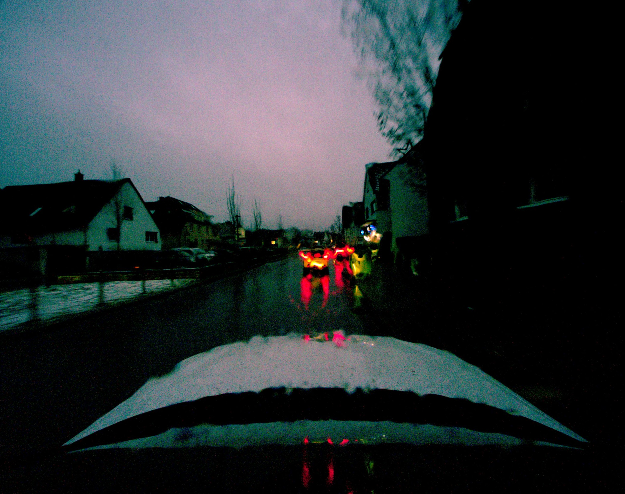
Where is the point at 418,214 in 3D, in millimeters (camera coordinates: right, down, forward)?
(7660, -2280, 17582)

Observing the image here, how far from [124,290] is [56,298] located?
1.81m

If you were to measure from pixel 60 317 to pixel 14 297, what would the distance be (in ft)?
17.4

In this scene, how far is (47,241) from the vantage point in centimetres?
2126

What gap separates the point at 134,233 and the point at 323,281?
77.4 feet

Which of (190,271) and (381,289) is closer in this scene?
(381,289)

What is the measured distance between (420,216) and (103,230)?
28.5 meters

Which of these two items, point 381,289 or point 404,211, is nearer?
point 381,289

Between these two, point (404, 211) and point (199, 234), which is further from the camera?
point (199, 234)

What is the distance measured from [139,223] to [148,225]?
55.9 inches

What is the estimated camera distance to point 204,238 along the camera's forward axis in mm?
45218

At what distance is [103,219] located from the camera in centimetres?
2239

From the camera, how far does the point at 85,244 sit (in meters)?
20.9

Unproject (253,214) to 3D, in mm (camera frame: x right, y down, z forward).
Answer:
(-6789, -3297, 25089)

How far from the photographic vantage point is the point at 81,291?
8.80m

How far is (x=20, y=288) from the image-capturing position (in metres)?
10.2

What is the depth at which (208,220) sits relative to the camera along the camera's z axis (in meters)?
50.8

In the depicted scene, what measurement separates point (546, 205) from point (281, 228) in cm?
3490

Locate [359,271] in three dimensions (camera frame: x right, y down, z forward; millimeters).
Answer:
(1971, 1175, 10741)

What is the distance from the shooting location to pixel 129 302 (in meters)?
6.60

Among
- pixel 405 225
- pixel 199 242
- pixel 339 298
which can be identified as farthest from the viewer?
pixel 199 242

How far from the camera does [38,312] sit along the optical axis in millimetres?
5933

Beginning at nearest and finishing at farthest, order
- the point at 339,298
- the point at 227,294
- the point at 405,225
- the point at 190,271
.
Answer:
the point at 339,298 < the point at 227,294 < the point at 190,271 < the point at 405,225
